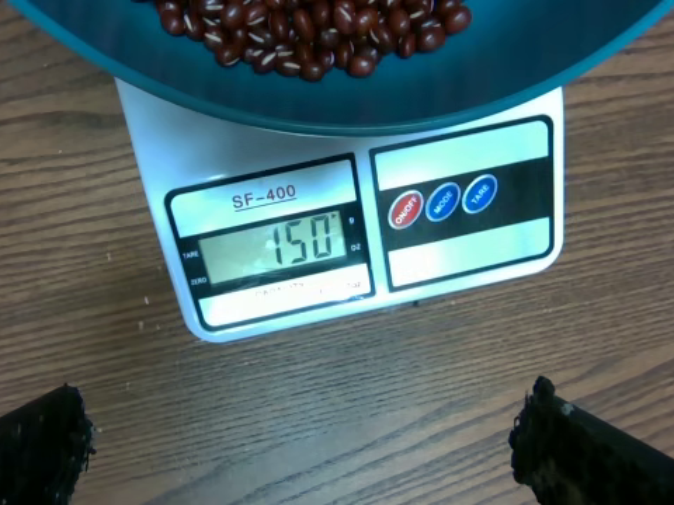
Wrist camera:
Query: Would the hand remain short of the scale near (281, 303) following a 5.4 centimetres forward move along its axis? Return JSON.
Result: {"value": true}
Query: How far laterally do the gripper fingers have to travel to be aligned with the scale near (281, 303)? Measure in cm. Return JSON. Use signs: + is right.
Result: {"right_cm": -1.2}
